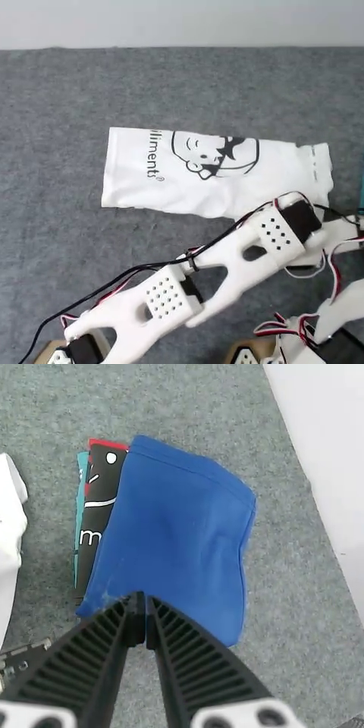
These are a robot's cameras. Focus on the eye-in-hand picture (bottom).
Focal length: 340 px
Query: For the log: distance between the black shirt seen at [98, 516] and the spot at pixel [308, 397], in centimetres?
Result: Around 33.0 centimetres.
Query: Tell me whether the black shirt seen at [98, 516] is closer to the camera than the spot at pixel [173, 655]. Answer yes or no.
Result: no
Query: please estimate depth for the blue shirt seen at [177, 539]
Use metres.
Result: It's 0.305 metres away.
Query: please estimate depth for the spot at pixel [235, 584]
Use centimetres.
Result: Maybe 31.6 centimetres.
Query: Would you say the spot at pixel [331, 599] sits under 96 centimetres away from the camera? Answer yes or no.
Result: yes
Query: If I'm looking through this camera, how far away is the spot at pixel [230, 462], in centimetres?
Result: 44.7 centimetres, roughly.
